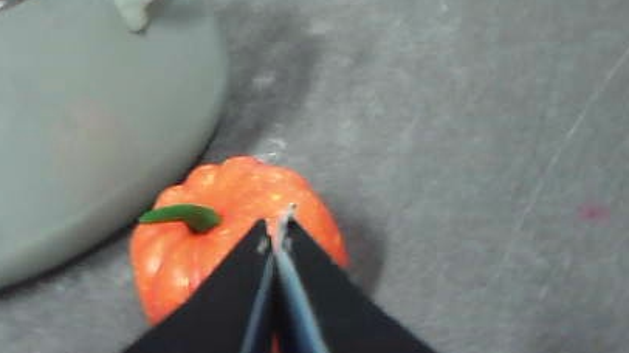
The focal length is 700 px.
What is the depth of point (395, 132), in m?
0.36
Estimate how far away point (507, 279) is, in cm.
26.5
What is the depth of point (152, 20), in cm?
32.2
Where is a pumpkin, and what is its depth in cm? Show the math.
Pixel: (216, 242)
Opposite edges: (131, 258), (323, 201)
Apparent span = √((323 − 131)² + (258 − 201)²) = 200 px
Physical span ≈ 7.6 cm
Distance from the camera = focal length × physical span ÷ apparent span = 700 × 7.6 ÷ 200 = 26.6 cm
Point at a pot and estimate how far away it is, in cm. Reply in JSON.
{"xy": [0, 135], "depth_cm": 28.6}
